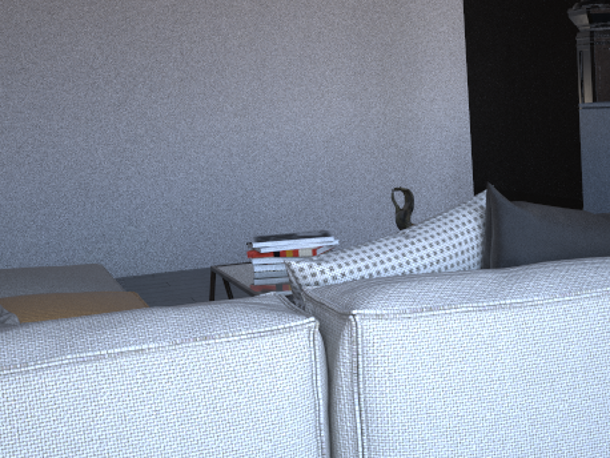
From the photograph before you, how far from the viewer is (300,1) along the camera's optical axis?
6.95 m

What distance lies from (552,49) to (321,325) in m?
7.92

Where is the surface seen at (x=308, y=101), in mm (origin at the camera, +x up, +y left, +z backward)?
(754, -21, -7015)

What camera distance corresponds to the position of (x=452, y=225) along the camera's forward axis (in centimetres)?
214

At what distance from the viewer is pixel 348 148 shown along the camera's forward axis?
280 inches

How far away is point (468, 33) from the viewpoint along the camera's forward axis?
1091cm

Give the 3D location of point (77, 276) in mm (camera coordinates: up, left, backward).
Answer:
(-170, 816, -4267)

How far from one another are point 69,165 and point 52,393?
5.21 meters

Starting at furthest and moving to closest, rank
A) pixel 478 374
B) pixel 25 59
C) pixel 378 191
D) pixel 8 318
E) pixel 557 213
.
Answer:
pixel 378 191 → pixel 25 59 → pixel 8 318 → pixel 557 213 → pixel 478 374

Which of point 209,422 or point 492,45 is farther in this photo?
point 492,45

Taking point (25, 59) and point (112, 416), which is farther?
point (25, 59)

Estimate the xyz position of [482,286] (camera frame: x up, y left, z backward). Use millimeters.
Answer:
(-90, -276, -1828)

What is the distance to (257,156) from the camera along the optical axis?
22.8 feet

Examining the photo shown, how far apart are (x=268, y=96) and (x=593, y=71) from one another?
2208 millimetres

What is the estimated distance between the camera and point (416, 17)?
7.14 meters

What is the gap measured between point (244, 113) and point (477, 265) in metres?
4.86

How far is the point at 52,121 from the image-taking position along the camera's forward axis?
6635mm

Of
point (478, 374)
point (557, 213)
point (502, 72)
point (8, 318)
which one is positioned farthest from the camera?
point (502, 72)

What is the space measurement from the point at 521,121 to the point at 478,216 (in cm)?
803

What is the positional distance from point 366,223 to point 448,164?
0.63 metres

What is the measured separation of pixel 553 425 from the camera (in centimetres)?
176

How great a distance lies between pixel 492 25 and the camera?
10391 mm

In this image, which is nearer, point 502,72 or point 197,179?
point 197,179
